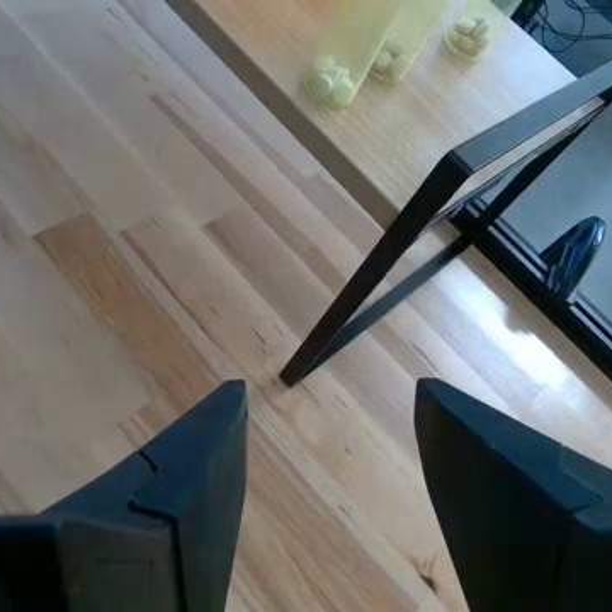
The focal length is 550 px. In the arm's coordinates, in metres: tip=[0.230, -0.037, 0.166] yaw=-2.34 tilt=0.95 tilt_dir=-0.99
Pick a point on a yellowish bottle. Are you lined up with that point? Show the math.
Yellowish bottle: pixel (335, 85)
Spot straight below the gripper: (193, 545)
Error right in the image ≈ 0.018 m
Error up in the image ≈ 0.148 m
Image right, in the arm's axes = (cos(yaw), sin(yaw)) = (cos(-2.34), sin(-2.34)) = (-0.696, -0.718)
Image up, in the arm's axes = (-sin(yaw), cos(yaw)) = (0.718, -0.696)
Move = error right · image right + error up · image up = 0.018 · (-0.696, -0.718) + 0.148 · (0.718, -0.696) = (0.094, -0.116) m
Goal = tip + move = (0.230, -0.037) + (0.094, -0.116) = (0.324, -0.153) m
Length of the move = √(0.094² + (-0.116)²) = 0.149 m
Lined up (within 0.02 m)? 0.149 ≥ 0.02, so no
